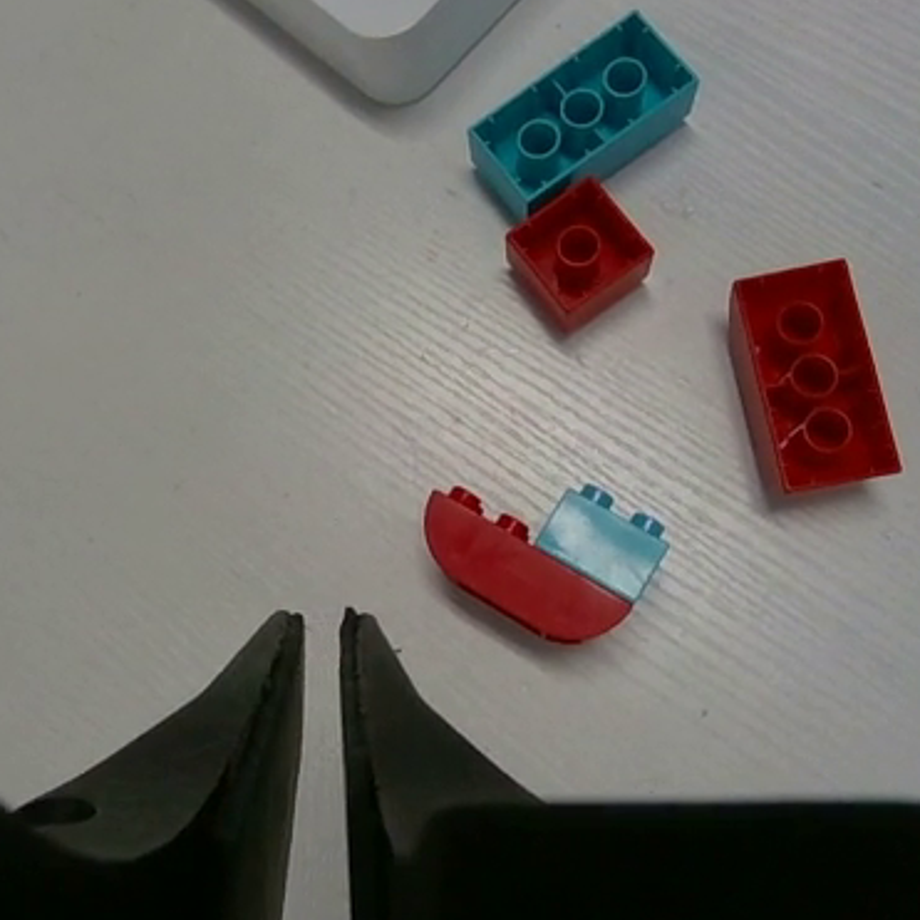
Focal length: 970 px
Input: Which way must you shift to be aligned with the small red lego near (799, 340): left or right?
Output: Right
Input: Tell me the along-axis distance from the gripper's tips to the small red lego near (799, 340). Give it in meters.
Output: 0.134 meters
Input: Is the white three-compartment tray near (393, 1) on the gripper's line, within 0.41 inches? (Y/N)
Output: N
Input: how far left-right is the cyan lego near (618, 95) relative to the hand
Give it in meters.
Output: 0.083 meters to the right
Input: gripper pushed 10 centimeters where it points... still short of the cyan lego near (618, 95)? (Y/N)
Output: Y
